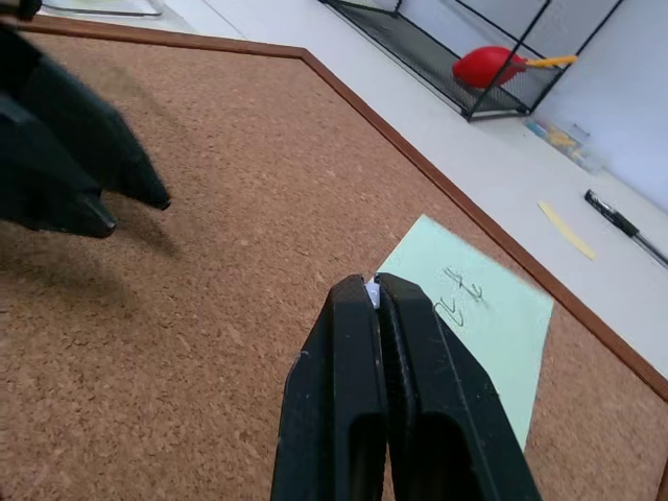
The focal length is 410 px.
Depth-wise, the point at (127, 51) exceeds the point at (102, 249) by 10.0 cm.
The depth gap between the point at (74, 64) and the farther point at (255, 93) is 5.7 cm.
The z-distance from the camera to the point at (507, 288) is 23.3 cm.
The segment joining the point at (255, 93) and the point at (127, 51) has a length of 7.9 cm.
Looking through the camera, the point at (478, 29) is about 58.3 cm away.
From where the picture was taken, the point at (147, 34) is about 26.6 cm away.
